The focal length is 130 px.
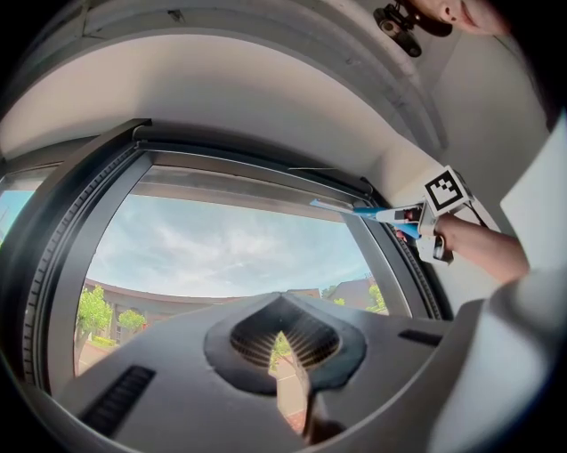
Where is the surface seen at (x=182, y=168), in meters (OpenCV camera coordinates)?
(-0.281, -0.163, 0.306)

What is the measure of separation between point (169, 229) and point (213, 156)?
0.23 metres

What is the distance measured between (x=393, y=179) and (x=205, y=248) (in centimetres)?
72.9

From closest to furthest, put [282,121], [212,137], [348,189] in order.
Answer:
[212,137], [282,121], [348,189]

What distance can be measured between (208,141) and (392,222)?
44.4cm

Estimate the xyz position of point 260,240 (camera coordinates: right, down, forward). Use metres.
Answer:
(-0.070, 0.043, 0.398)

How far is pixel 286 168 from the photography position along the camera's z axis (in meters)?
0.34

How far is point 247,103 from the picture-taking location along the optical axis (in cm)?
29.0

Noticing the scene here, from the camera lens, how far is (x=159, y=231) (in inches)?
11.21

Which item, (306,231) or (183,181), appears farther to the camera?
(306,231)

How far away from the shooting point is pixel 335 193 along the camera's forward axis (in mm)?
498

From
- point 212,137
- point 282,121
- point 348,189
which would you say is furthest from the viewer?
point 348,189

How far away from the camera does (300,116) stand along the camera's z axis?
0.34 metres

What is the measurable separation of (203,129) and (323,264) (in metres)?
0.59

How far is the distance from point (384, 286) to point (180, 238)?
679 millimetres

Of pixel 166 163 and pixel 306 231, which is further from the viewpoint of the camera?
pixel 306 231

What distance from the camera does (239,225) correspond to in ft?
1.28

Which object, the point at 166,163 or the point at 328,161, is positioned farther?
the point at 328,161

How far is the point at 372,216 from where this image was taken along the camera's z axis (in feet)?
0.98

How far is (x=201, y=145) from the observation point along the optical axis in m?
0.25

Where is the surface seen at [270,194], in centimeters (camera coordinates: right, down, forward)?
(-4.6, -11.2, 45.8)

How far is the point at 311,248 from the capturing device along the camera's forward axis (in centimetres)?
46.4

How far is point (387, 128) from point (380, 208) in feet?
1.36
